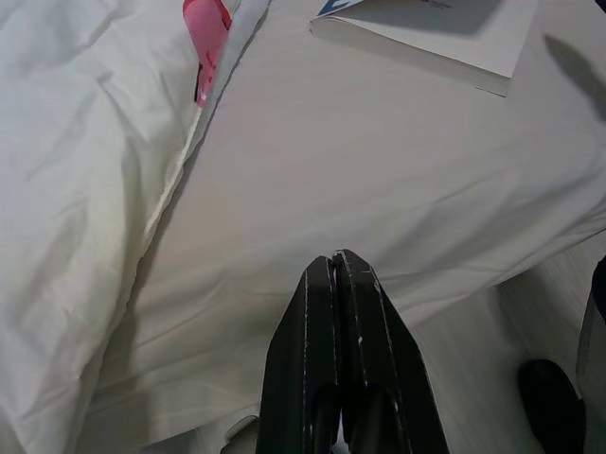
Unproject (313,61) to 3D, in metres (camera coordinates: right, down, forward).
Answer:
(0.003, -0.111, 0.253)

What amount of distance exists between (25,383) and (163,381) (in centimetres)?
7.6

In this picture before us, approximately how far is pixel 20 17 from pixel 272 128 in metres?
0.128

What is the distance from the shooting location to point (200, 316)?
193mm

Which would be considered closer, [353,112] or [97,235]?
[97,235]

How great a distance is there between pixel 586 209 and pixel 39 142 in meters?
0.301

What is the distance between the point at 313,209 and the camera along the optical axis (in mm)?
209

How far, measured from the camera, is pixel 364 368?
67 millimetres

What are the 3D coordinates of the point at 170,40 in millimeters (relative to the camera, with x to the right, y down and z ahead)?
(-70, -97, 195)

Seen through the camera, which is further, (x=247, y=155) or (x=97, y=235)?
(x=247, y=155)

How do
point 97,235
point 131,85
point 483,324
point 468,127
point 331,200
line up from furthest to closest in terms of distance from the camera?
1. point 483,324
2. point 468,127
3. point 331,200
4. point 131,85
5. point 97,235

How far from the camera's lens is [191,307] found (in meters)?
0.191

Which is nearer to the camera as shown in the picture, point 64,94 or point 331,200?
point 64,94

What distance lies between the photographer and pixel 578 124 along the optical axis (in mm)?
244

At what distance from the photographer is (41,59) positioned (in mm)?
174

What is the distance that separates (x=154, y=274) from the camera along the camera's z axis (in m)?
0.184

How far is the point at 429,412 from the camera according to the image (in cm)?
6.3

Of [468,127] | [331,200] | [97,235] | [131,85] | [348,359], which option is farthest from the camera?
[468,127]

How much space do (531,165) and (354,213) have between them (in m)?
0.114

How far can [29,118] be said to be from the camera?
161 millimetres

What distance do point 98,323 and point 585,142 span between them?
283 millimetres

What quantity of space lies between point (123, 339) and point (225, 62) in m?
0.165

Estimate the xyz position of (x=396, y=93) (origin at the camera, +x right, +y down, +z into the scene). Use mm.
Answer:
(54, -86, 244)
